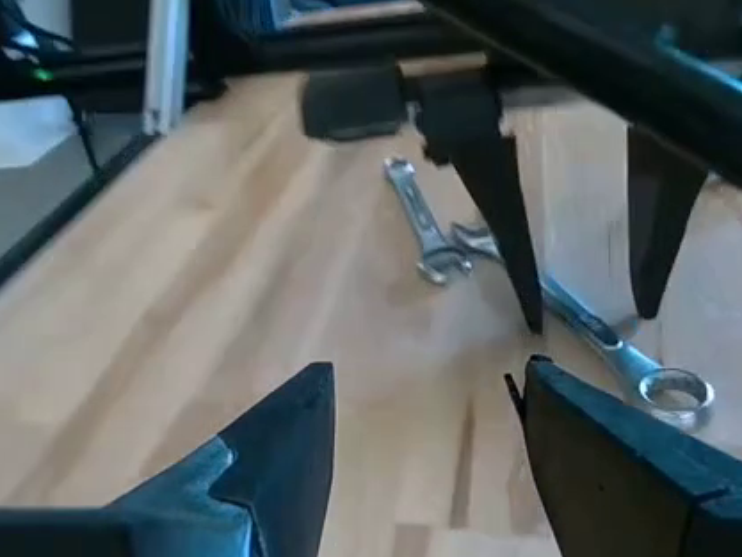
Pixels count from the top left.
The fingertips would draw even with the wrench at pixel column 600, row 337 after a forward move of 9.1 centimeters.
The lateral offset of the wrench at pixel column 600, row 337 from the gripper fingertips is 6.9 centimeters to the right.
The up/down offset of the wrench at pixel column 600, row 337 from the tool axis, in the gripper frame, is 3.4 centimeters down.
